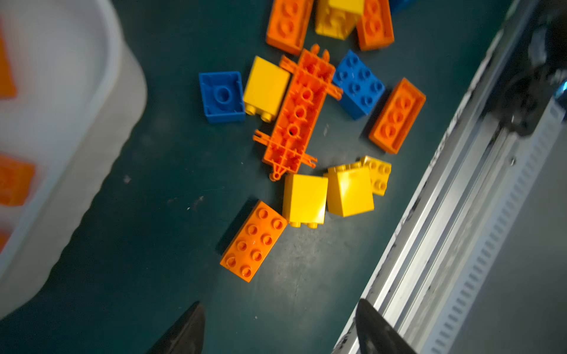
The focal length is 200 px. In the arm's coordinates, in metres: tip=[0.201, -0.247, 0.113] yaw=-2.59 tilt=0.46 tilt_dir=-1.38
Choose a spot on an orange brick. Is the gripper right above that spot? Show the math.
Orange brick: pixel (254, 240)
Spot straight below the gripper: (261, 248)
Error right in the picture ≈ -0.007 m
Error up in the picture ≈ 0.006 m
Picture right, in the arm's axes = (cos(yaw), sin(yaw)) = (cos(-2.59), sin(-2.59)) = (-0.852, -0.524)
Picture up, in the arm's axes = (-sin(yaw), cos(yaw)) = (0.524, -0.852)
Move = error right × picture right + error up × picture up = -0.007 × (-0.852, -0.524) + 0.006 × (0.524, -0.852) = (0.009, -0.001) m
New position = tip + move = (0.201, -0.247) + (0.009, -0.001) = (0.210, -0.248) m
Length of the move = √(0.009² + (-0.001)²) = 0.009 m
Lined up (within 0.02 m)? 0.009 < 0.02, so yes
